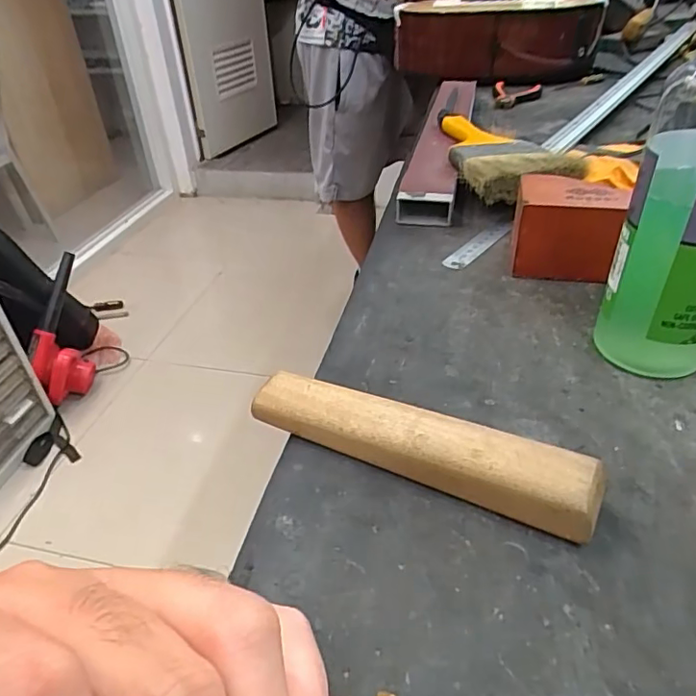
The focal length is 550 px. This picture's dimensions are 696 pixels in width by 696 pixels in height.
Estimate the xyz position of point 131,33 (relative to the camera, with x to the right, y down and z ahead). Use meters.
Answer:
(-0.940, -1.366, 2.391)

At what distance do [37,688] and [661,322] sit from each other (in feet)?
1.049

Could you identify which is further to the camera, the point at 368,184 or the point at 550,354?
the point at 368,184

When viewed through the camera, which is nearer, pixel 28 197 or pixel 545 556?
pixel 545 556

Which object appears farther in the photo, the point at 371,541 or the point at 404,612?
the point at 371,541

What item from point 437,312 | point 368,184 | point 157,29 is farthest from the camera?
point 157,29

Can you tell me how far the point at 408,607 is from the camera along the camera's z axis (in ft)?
0.738

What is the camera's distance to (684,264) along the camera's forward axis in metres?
0.286

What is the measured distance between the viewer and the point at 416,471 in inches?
10.56

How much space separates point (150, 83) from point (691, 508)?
8.722ft

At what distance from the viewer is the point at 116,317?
1.833 m

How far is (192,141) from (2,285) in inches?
55.05

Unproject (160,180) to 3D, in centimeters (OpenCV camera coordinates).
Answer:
(-86.4, -77.1, 253.4)

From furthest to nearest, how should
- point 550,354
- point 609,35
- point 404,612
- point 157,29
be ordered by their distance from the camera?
point 157,29 → point 609,35 → point 550,354 → point 404,612

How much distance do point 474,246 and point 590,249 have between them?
0.098 m

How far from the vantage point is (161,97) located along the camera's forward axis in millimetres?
2426

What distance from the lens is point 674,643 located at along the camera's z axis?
211 millimetres

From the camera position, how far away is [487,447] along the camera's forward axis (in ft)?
0.835

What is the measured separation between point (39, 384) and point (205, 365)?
0.424m

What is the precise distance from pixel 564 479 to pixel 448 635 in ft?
0.265

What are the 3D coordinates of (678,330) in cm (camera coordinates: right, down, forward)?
(18.3, -1.0, 30.5)

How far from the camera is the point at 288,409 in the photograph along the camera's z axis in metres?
0.296

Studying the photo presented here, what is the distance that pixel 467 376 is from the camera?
0.338 metres
